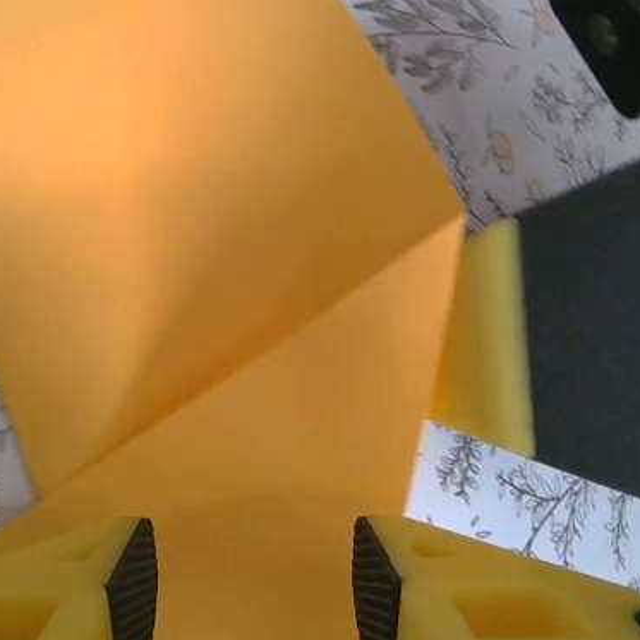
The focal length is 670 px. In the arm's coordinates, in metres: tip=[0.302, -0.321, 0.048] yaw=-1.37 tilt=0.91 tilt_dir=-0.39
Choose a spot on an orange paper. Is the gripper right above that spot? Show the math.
Orange paper: pixel (193, 196)
Going straight down, the gripper lands at: (164, 533)
Offset right in the picture ~ 0.006 m
Offset up in the picture ~ 0.065 m
Picture right, in the arm's axes = (cos(yaw), sin(yaw)) = (cos(-1.37), sin(-1.37)) = (0.199, -0.980)
Picture up, in the arm's axes = (-sin(yaw), cos(yaw)) = (0.980, 0.199)
Move = offset right * picture right + offset up * picture up = 0.006 * (0.199, -0.980) + 0.065 * (0.980, 0.199) = (0.065, 0.007) m
Goal = tip + move = (0.302, -0.321) + (0.065, 0.007) = (0.367, -0.314) m
Distance to move = sqrt(0.065**2 + 0.007**2) = 0.065 m
Lined up (within 0.02 m)? 0.065 >= 0.02, so no
